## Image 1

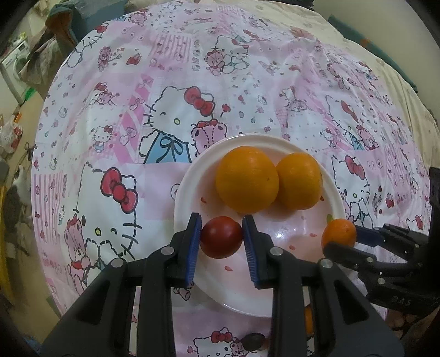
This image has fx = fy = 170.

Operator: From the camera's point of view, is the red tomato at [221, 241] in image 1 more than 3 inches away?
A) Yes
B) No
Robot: A
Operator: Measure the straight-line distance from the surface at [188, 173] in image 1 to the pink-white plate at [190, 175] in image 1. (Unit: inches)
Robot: 0.1 inches
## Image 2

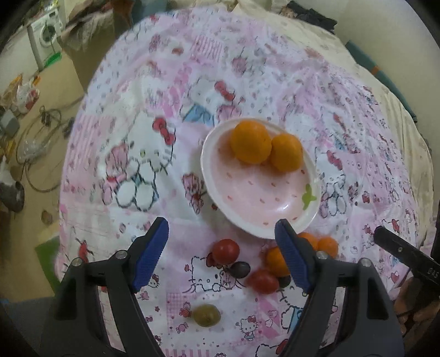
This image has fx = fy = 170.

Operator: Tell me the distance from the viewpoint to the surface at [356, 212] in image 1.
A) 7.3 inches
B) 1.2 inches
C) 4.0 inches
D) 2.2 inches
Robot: A
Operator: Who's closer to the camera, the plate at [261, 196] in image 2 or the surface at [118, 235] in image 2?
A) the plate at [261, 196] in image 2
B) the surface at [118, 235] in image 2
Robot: B
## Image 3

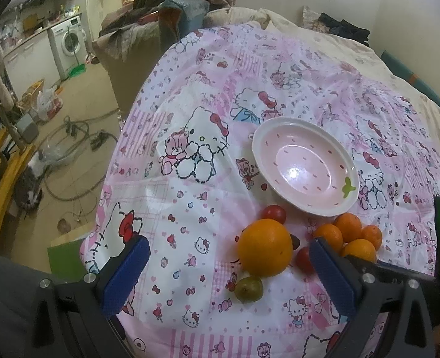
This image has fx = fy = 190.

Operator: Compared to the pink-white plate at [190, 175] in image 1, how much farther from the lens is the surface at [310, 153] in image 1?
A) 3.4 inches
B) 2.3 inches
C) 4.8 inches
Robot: B
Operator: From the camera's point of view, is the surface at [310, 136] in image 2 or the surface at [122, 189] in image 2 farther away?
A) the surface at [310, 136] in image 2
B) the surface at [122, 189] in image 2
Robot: A
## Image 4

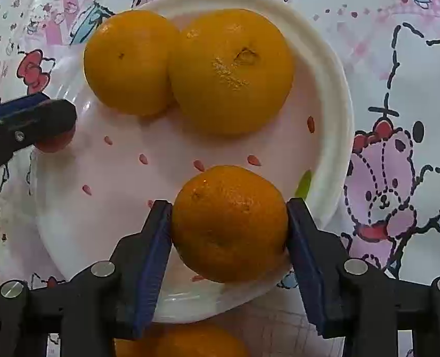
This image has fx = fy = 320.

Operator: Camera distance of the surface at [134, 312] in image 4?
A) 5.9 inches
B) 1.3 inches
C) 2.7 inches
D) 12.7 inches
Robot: C
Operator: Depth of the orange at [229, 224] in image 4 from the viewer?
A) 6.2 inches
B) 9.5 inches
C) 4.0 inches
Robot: C
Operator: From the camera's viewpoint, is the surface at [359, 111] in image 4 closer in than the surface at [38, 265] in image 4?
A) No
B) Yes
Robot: B
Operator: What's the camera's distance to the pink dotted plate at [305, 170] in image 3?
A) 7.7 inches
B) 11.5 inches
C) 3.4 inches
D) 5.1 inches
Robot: B
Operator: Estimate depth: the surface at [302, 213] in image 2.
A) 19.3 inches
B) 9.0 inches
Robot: B
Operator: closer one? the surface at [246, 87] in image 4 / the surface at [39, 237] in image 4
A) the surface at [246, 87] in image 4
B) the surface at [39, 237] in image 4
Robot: A
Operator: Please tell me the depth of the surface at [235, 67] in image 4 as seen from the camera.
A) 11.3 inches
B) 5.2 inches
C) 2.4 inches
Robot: B
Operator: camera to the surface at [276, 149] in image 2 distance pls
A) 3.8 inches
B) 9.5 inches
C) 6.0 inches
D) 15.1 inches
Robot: B
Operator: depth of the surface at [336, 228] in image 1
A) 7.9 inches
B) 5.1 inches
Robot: B
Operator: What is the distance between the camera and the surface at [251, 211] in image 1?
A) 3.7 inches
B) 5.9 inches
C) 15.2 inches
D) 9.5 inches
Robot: B
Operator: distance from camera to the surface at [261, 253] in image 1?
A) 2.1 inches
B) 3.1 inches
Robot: B
